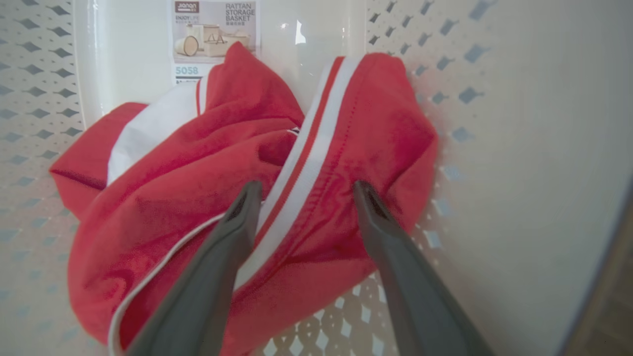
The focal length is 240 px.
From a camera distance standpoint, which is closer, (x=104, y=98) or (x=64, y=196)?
(x=64, y=196)

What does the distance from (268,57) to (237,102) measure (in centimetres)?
4.7

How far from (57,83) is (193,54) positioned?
0.280ft

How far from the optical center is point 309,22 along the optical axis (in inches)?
6.54

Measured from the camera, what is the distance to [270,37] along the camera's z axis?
16.7 cm

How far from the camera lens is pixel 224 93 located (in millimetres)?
148

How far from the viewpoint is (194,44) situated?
6.50 inches

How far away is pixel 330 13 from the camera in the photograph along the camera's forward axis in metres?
0.165

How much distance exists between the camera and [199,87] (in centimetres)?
15.7

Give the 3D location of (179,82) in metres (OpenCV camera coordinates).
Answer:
(-0.098, -0.064, 0.170)

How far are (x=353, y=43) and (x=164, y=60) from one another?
133 millimetres

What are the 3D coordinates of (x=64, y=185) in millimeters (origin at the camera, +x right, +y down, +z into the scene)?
(-153, 9, 140)

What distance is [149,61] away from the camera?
166 mm

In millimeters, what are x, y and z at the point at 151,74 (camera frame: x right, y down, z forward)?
(-118, -69, 168)

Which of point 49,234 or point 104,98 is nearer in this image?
point 49,234

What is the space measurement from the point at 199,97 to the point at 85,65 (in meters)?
0.085

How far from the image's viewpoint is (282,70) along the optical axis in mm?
174

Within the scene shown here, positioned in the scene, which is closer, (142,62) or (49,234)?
(49,234)

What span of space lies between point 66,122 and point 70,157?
0.025 metres

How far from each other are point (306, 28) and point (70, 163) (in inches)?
6.92

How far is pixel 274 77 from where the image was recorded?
16.4cm
